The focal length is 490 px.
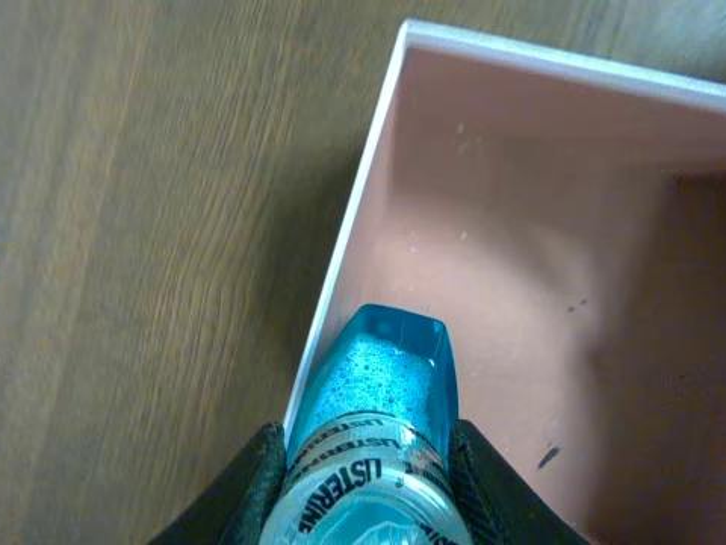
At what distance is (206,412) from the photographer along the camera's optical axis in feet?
0.948

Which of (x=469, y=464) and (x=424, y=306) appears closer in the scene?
(x=469, y=464)

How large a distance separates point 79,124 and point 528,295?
29.4 cm

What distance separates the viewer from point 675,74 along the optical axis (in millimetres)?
255

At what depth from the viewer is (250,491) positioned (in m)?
0.069

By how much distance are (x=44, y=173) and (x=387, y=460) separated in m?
0.329

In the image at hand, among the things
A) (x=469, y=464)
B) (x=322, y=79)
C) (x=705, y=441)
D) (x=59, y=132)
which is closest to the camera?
(x=469, y=464)

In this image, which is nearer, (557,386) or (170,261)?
(557,386)

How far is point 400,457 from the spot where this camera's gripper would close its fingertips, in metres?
0.017

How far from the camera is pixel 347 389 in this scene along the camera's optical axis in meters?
0.115

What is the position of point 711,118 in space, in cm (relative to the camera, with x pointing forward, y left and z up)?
(18.0, -13.1, 5.8)

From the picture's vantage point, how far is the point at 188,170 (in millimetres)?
299

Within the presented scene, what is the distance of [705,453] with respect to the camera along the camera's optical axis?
0.242m

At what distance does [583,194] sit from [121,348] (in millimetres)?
281

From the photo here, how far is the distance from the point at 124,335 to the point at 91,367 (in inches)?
1.18

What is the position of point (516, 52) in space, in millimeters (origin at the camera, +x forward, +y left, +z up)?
(182, -57, 82)

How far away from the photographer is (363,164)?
0.188 m

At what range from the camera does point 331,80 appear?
0.288 m

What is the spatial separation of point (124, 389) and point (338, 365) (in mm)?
227

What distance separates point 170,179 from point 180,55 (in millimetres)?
78

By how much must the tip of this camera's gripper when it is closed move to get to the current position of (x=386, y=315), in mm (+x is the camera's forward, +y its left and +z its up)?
(45, -6, 22)

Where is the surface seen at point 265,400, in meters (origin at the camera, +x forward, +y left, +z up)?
(0.283, 0.056, -0.073)

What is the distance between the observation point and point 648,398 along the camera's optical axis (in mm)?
250

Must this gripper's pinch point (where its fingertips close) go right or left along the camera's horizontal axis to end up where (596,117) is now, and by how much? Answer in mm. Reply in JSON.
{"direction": "right", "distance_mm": 99}

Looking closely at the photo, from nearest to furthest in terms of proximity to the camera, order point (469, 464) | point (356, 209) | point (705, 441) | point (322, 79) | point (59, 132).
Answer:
1. point (469, 464)
2. point (356, 209)
3. point (705, 441)
4. point (322, 79)
5. point (59, 132)

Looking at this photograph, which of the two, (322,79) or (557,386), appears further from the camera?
(322,79)

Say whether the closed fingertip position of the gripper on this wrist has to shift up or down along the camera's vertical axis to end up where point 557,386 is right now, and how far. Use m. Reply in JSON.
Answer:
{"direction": "down", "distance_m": 0.027}
